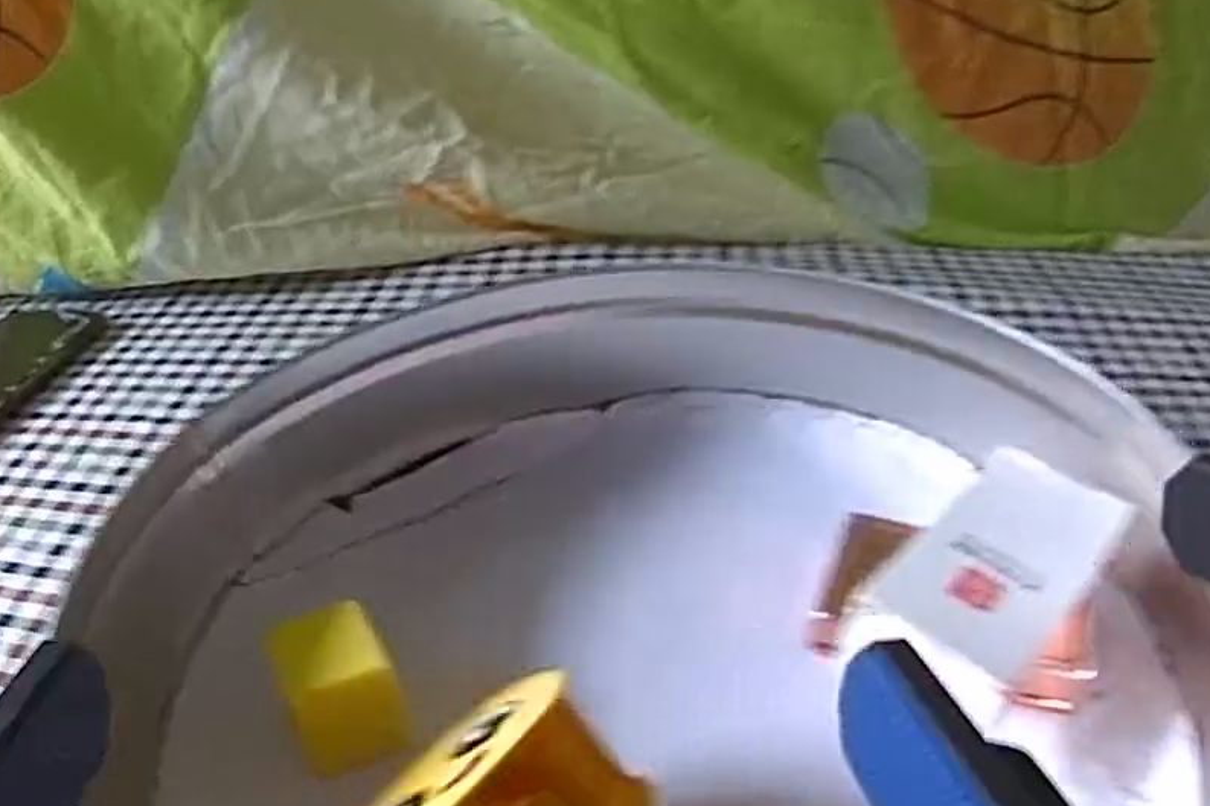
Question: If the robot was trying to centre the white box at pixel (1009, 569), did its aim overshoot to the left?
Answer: yes

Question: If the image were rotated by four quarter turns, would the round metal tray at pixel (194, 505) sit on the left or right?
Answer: left

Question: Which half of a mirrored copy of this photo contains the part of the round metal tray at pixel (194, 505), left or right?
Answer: right

